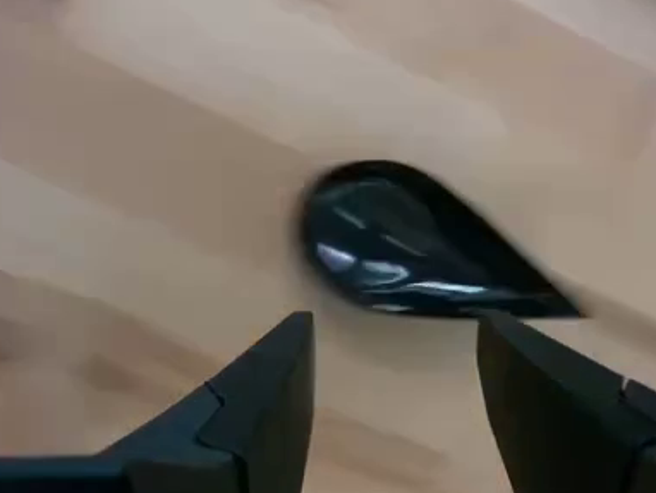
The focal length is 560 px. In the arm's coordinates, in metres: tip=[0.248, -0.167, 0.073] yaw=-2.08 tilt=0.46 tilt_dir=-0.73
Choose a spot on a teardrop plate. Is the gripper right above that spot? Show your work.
Teardrop plate: at (409, 261)
Spot straight below the gripper: (361, 320)
Error right in the picture ≈ 0.013 m
Error up in the picture ≈ 0.019 m
Picture right, in the arm's axes = (cos(yaw), sin(yaw)) = (cos(-2.08), sin(-2.08)) = (-0.487, -0.873)
Picture up, in the arm's axes = (-sin(yaw), cos(yaw)) = (0.873, -0.487)
Move = error right * picture right + error up * picture up = 0.013 * (-0.487, -0.873) + 0.019 * (0.873, -0.487) = (0.010, -0.021) m
Goal = tip + move = (0.248, -0.167) + (0.010, -0.021) = (0.258, -0.188) m
Distance to move = sqrt(0.010^2 + (-0.021)^2) = 0.023 m
Lined up (within 0.02 m)? 0.023 >= 0.02, so no
